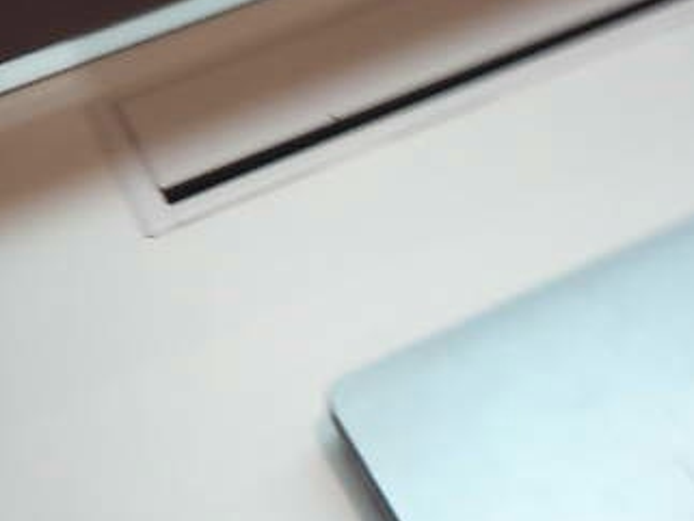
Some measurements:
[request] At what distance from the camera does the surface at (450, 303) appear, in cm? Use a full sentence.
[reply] From where the picture was taken, the surface at (450, 303) is about 36.1 cm away.
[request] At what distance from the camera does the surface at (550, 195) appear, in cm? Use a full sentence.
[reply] From where the picture was taken, the surface at (550, 195) is about 39.6 cm away.
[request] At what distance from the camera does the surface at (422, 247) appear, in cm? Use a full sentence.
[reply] From where the picture was taken, the surface at (422, 247) is about 38.6 cm away.
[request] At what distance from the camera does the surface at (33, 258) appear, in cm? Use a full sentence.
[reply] From where the picture was taken, the surface at (33, 258) is about 41.5 cm away.
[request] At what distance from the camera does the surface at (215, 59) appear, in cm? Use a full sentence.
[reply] From where the picture was taken, the surface at (215, 59) is about 50.9 cm away.
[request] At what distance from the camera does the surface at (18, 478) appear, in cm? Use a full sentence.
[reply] From where the picture was taken, the surface at (18, 478) is about 33.2 cm away.
